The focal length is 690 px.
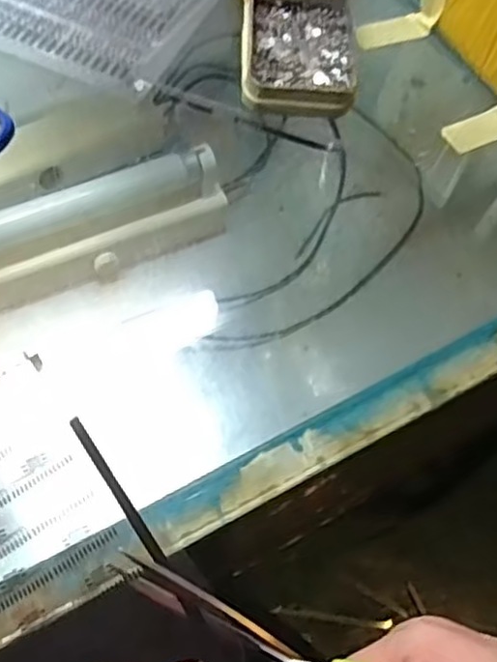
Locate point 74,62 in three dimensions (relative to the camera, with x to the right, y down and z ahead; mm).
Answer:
(-103, -154, 407)

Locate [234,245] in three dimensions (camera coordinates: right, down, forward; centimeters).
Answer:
(-1.4, -6.6, 57.3)

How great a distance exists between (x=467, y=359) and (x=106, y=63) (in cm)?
25.9

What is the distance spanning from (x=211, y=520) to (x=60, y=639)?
0.149 m

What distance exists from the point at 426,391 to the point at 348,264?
0.264 meters

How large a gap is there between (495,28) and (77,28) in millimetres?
236

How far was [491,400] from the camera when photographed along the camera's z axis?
117.2 cm

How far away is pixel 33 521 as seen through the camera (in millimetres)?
258

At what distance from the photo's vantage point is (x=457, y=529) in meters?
1.189

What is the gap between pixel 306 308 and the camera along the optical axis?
0.553 meters

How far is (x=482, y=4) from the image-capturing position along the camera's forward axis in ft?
1.388

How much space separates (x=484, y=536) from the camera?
47.09 inches

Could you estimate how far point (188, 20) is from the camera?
441mm

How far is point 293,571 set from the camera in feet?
3.458

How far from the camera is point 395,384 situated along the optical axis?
0.331 meters

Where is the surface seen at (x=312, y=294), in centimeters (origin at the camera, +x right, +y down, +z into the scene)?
(4.8, -2.6, 56.0)

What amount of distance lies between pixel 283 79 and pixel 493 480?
3.133ft
